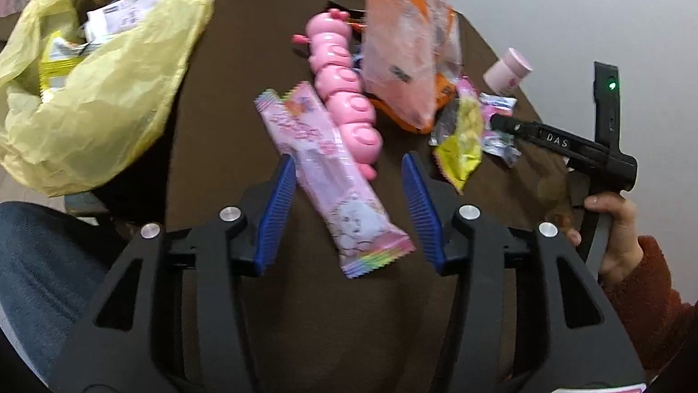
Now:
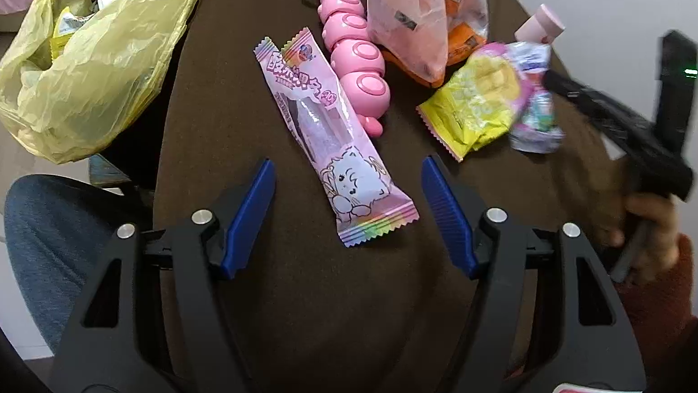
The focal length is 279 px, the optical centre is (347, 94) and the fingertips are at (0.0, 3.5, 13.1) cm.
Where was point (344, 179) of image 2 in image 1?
[348, 220]
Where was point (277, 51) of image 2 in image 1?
[280, 103]
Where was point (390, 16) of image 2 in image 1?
[385, 70]
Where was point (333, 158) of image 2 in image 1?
[337, 202]
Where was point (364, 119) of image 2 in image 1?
[360, 166]
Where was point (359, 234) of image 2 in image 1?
[361, 267]
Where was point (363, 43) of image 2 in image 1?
[356, 95]
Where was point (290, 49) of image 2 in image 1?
[290, 101]
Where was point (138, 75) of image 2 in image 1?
[141, 117]
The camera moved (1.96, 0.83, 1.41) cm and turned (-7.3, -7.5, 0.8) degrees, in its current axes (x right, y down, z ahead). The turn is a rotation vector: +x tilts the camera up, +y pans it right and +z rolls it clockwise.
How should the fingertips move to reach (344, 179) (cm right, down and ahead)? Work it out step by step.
Same point in image 1: (348, 220)
Lens distortion: small
Without the rotation = (348, 220) rotated by (7.3, 7.5, -0.8) degrees = (385, 180)
Shift in x = 385 − 344 = 41 px
Pixels from centre = 385 − 347 = 38 px
Depth = (focal length × move right − pixels from centre × move ahead) / shift = (279 × 1.96 − 38 × 1.41) / 41 = (546.84 − 53.58) / 41 = 493.26 / 41 = 12.0 cm
Right of the camera = (x − centre x) × depth / focal length = (344 − 347) × 12.0 / 279 = -0.1 cm
Down from the camera = (y − centre y) × depth / focal length = (179 − 94) × 12.0 / 279 = 3.7 cm
Offset = (right, down, depth) − fingertips = (-0.1, 3.7, 12.0) − (0.0, 3.5, 13.1) = (-0.1, 0.2, -1.1) cm
Between the fingers? yes
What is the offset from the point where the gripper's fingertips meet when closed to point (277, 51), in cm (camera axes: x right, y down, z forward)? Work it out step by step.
Same point in image 1: (280, 103)
Lens distortion: small
Without the rotation = (280, 103) rotated by (7.3, 7.5, -0.8) degrees = (317, 68)
Shift in x = 317 − 277 = 40 px
Pixels from centre = 317 − 347 = -30 px
Depth = (focal length × move right − pixels from centre × move ahead) / shift = (279 × 1.96 − (-30) × 1.41) / 40 = (546.84 − (-42.3)) / 40 = 589.14 / 40 = 14.7 cm
Right of the camera ≈ -3.8 cm
Down from the camera ≈ -2.4 cm
Offset = (right, down, depth) − fingertips = (-3.8, -2.4, 14.7) − (0.0, 3.5, 13.1) = (-3.8, -5.9, 1.6) cm
Between the fingers? no
